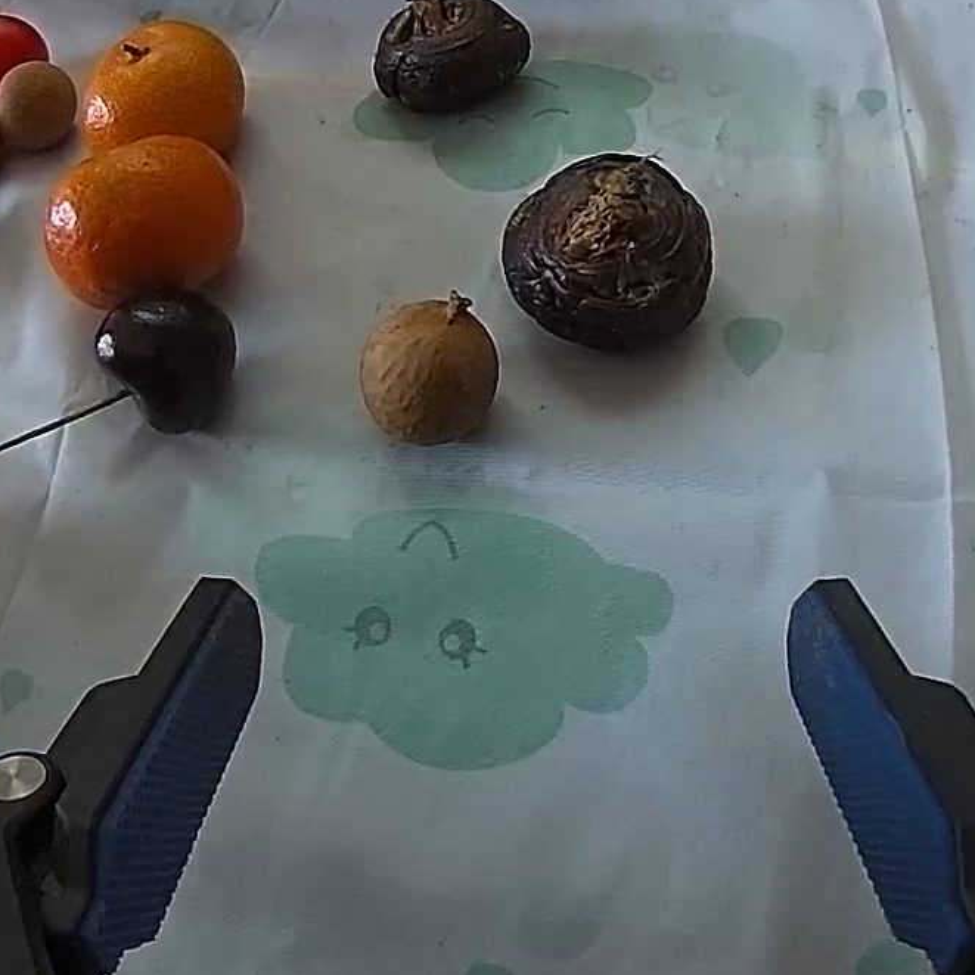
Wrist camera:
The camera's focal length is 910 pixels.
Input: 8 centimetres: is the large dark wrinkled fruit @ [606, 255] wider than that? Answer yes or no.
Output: no
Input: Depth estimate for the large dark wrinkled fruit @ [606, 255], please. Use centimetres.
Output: ~15.8 centimetres
